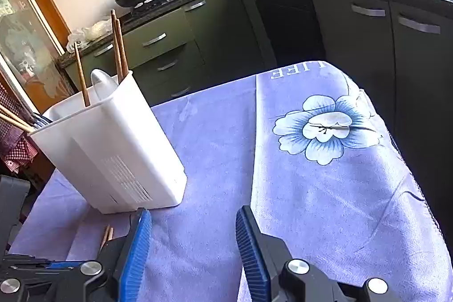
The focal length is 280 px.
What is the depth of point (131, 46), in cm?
157.8
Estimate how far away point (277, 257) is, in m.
0.085
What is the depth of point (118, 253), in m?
0.089
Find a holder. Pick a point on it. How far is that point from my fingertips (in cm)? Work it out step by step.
Where the fingertips would meet: pixel (192, 225), depth ≈ 12.9 cm
Holder: pixel (112, 149), depth ≈ 27.2 cm
Ahead = object depth - fingertip depth = 27.2 - 12.9 = 14.3 cm
Right of the fingertips ≈ -8.0 cm
Down from the fingertips ≈ -3.7 cm
Straight-line distance = √(ahead² + right² + down²) = √(14.3² + (-8.0)² + (-3.7)²) = 16.8 cm
